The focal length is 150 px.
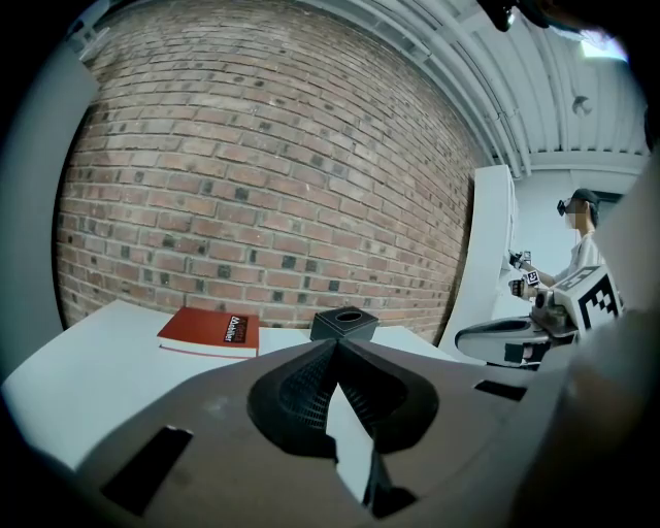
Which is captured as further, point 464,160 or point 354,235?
point 464,160

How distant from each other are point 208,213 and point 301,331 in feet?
1.532

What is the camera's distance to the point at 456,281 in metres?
0.982

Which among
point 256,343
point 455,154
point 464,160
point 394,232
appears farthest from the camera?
point 464,160

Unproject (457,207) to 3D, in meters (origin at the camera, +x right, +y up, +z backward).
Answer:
(0.832, 0.375, -0.847)

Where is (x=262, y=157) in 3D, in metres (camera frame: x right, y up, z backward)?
(-0.210, 0.318, -0.388)

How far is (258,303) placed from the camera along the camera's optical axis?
0.460 meters

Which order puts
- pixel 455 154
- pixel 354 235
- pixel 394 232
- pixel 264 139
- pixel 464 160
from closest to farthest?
pixel 264 139 < pixel 354 235 < pixel 394 232 < pixel 455 154 < pixel 464 160

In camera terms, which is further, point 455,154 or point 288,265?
point 455,154

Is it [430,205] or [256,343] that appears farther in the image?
[430,205]

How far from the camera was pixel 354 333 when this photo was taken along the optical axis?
0.413 metres

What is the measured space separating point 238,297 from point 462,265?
4.592 ft

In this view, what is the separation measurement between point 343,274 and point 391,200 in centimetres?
37.1

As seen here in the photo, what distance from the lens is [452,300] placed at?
100.3 centimetres

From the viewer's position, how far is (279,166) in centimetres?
41.4

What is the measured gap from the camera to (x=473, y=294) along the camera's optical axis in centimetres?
78.8

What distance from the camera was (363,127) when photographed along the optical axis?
1.624ft

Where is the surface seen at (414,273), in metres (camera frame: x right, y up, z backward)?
(0.412, -0.052, -0.739)

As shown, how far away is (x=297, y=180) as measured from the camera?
1.459 feet

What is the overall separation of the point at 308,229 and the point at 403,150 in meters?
0.592

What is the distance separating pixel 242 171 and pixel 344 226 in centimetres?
36.9

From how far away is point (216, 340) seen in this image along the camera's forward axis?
289mm

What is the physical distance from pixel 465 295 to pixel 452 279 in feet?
0.485
